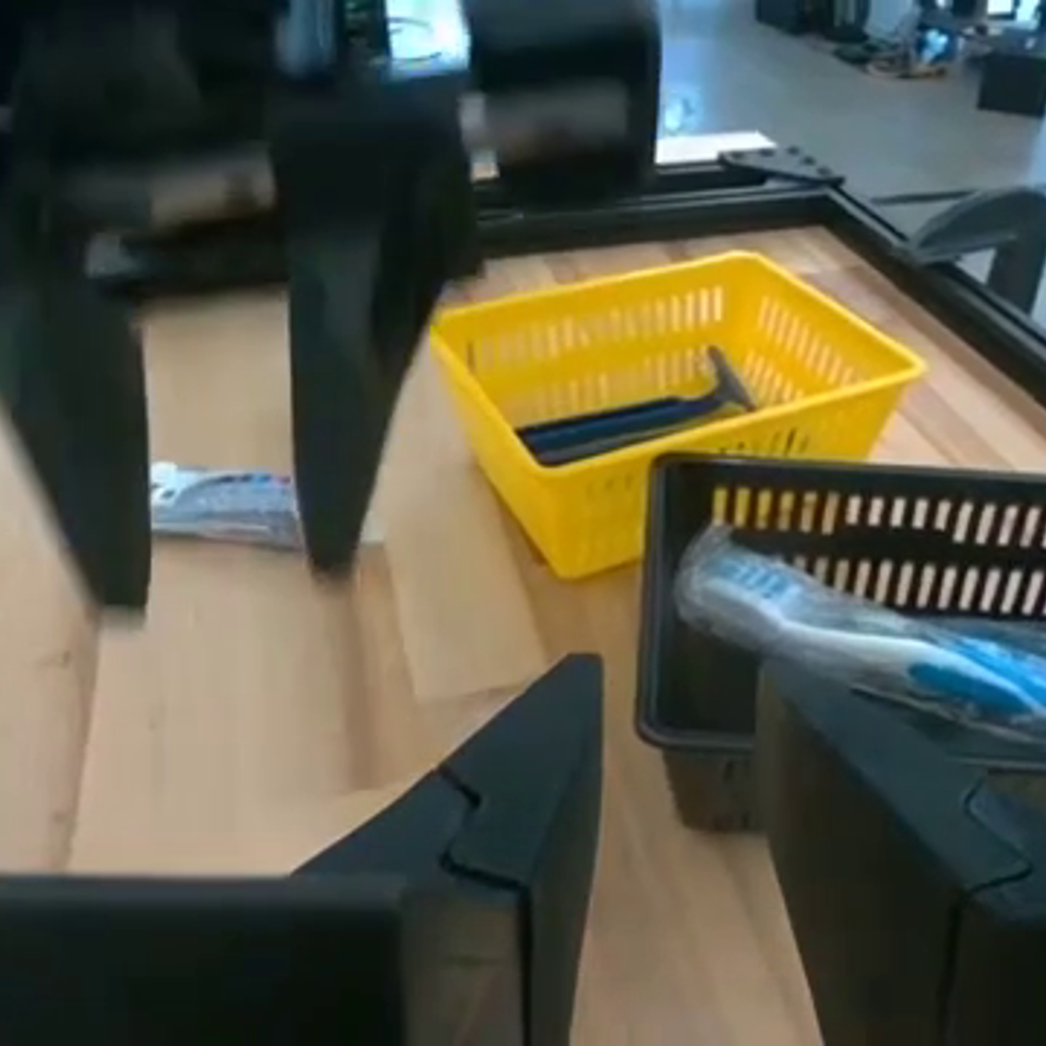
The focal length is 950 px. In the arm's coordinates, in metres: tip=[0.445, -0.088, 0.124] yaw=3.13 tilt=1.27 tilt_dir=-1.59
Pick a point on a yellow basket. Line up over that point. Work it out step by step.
Yellow basket: at (675, 393)
Where the gripper would land: below the picture
Gap right in the picture: about 0.021 m
Gap up in the picture: about 0.287 m
Picture right, in the arm's axes = (cos(yaw), sin(yaw)) = (cos(3.13), sin(3.13)) = (-1.000, 0.012)
Picture up, in the arm's axes = (-sin(yaw), cos(yaw)) = (-0.012, -1.000)
Move = gap right * picture right + gap up * picture up = 0.021 * (-1.000, 0.012) + 0.287 * (-0.012, -1.000) = (-0.024, -0.287) m
Target = tip + move = (0.445, -0.088) + (-0.024, -0.287) = (0.421, -0.375) m
Distance to move = sqrt((-0.024)^2 + (-0.287)^2) = 0.288 m
Lined up to begin with (within 0.02 m)? 0.288 >= 0.02, so no
